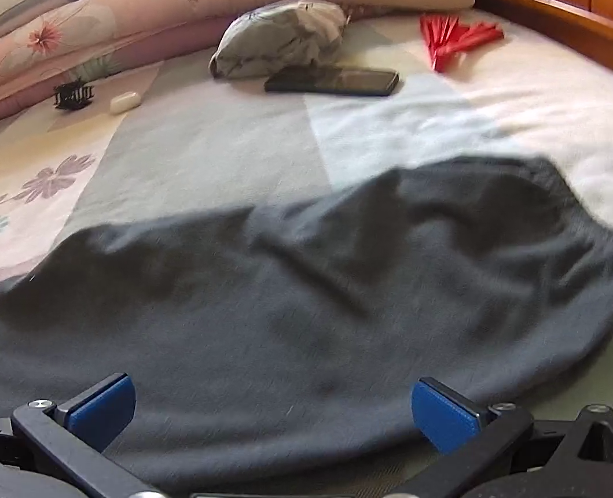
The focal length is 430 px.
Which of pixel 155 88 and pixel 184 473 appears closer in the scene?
pixel 184 473

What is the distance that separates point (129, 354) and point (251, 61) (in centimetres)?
47.2

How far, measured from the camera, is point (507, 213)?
0.235 m

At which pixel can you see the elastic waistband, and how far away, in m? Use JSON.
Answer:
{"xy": [602, 228], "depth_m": 0.199}

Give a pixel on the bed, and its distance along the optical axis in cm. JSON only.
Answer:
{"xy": [492, 141], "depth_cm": 35.0}

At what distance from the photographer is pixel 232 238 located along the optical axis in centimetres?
27.4

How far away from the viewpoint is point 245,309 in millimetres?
235

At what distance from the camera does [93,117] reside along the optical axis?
23.56 inches

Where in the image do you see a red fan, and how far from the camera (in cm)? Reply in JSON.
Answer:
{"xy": [458, 36], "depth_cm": 58.9}

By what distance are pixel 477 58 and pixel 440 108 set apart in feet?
0.664

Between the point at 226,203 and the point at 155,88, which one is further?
the point at 155,88

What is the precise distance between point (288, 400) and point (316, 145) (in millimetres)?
254

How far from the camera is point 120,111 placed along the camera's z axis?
572mm

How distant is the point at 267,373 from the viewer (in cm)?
20.2

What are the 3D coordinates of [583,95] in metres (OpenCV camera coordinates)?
(0.333, -0.188, 0.417)

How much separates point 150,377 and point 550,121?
16.27 inches

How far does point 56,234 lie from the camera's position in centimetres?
34.6

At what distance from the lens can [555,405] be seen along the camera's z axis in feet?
0.541

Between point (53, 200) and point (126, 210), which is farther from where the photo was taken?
point (53, 200)

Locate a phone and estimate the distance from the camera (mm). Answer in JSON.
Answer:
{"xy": [330, 82], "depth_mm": 500}

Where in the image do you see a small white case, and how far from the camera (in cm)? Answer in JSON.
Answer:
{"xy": [124, 102], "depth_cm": 57.2}

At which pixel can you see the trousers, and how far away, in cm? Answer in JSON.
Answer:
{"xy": [290, 310], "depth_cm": 23.0}

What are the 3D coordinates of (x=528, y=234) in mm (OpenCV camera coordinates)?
(129, -10, 228)
